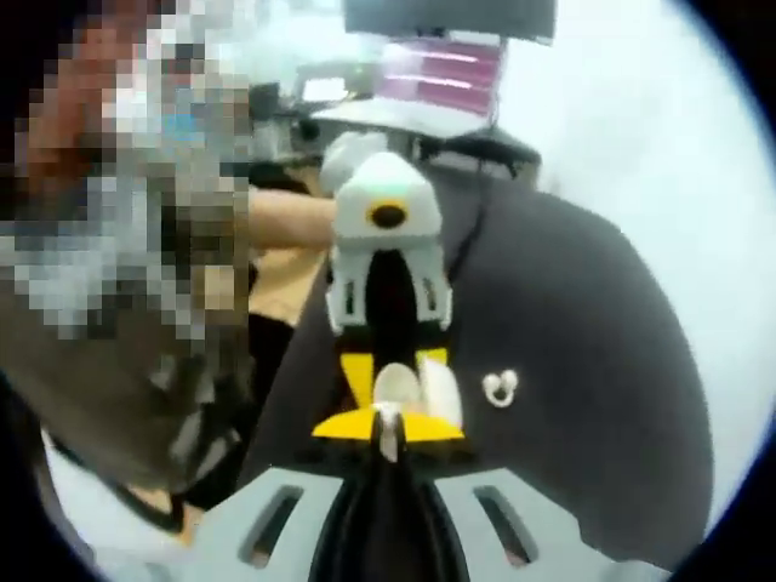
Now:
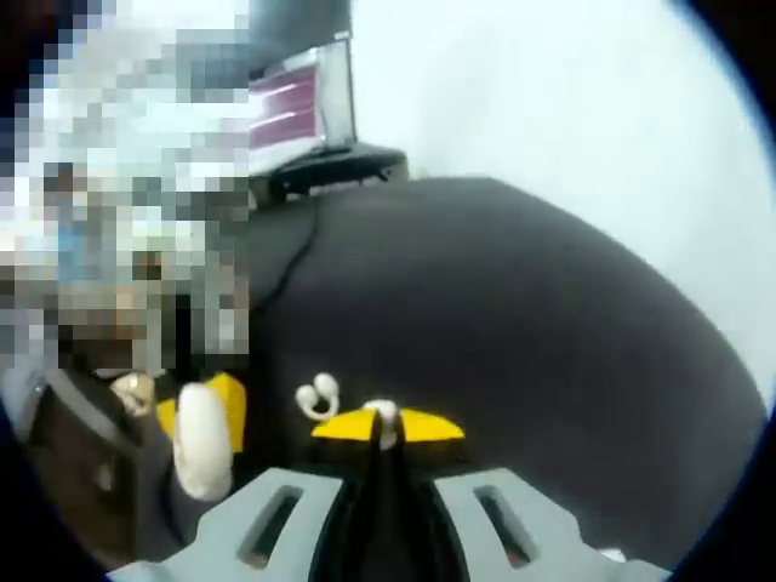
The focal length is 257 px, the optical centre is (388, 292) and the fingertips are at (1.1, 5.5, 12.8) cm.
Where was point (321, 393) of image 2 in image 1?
[505, 385]
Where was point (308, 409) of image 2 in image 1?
[490, 395]
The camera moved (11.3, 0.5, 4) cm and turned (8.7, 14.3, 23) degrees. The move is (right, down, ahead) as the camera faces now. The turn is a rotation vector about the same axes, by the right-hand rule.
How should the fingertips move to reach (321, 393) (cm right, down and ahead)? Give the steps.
In image 1: (505, 385)
Lens distortion: too large to triangulate
Depth by eye: about 14.4 cm
Right of the camera: about -4.0 cm
Down from the camera: about 6.1 cm
Offset = (right, down, depth) - fingertips = (-4.0, 6.1, 14.4) - (1.1, 5.5, 12.8) = (-5.1, 0.6, 1.6) cm
Between the fingers? no
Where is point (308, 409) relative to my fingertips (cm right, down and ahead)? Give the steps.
In image 1: (490, 395)
Lens distortion: too large to triangulate
Depth by eye: about 14.1 cm
Right of the camera: about -4.9 cm
Down from the camera: about 7.2 cm
Offset = (right, down, depth) - fingertips = (-4.9, 7.2, 14.1) - (1.1, 5.5, 12.8) = (-6.0, 1.7, 1.3) cm
Between the fingers? no
